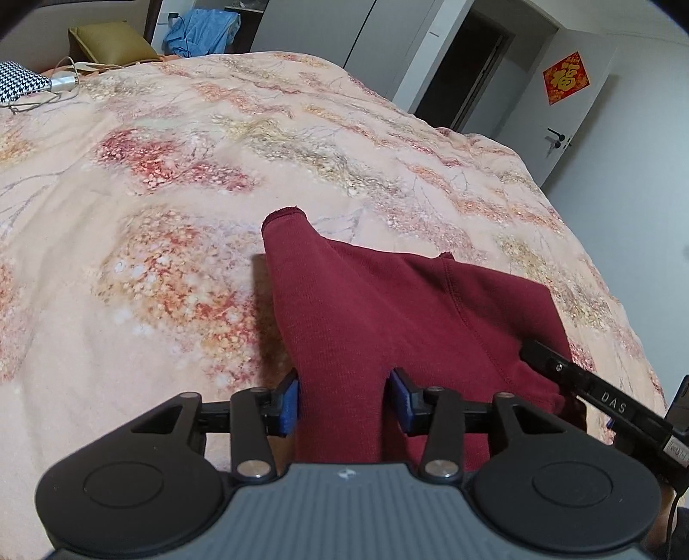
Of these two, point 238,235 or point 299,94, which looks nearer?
point 238,235

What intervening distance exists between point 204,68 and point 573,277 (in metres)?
1.158

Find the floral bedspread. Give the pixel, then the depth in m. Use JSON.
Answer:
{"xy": [171, 215], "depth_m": 0.241}

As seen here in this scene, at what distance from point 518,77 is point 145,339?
4.416 meters

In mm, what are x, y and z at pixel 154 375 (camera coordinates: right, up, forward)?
(-109, -43, 153)

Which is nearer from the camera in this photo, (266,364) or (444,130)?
(266,364)

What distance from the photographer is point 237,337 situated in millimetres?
202

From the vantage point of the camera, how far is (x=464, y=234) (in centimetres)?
48.2

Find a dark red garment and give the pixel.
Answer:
[387, 310]

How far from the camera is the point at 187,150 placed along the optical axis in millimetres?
344

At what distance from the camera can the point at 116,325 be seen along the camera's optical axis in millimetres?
159

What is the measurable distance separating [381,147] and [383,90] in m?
2.127

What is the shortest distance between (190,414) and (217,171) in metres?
0.324

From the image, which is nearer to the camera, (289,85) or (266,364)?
(266,364)

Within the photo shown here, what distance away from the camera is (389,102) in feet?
4.325

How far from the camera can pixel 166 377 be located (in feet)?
0.513

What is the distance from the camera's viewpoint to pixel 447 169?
2.563ft

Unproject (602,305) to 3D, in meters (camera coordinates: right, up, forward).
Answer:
(0.560, -0.013, 0.543)

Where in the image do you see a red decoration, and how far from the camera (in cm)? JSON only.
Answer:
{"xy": [566, 78], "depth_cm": 156.2}

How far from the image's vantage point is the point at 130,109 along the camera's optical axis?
14.89 inches
